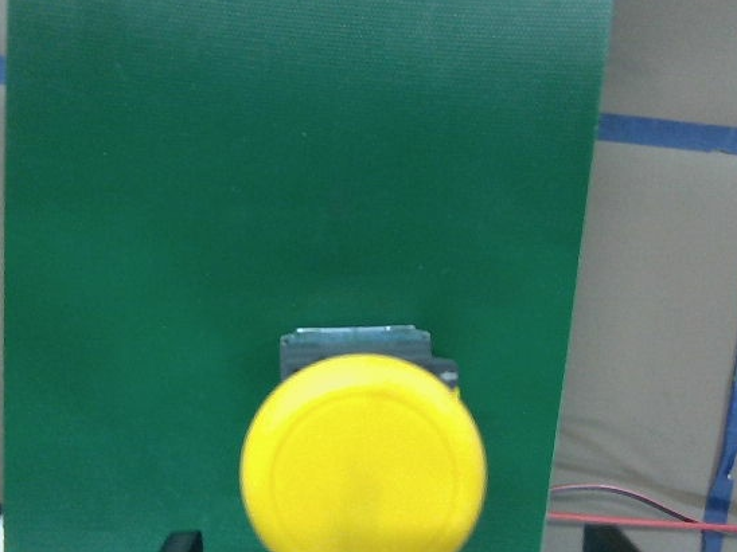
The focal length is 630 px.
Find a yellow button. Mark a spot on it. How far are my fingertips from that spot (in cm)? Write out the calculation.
Where the fingertips would meet: at (389, 541), depth ≈ 16.0 cm
Yellow button: at (365, 464), depth ≈ 12.7 cm
Forward = object depth - fingertip depth = 12.7 - 16.0 = -3.3 cm
Right of the fingertips ≈ -0.7 cm
Down from the fingertips ≈ -2.8 cm
Straight-line distance = sqrt(forward^2 + right^2 + down^2) = sqrt((-3.3)^2 + (-0.7)^2 + (-2.8)^2) = 4.4 cm
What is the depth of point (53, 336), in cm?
16.2
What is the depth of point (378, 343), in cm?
15.9
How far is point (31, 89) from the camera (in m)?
0.153
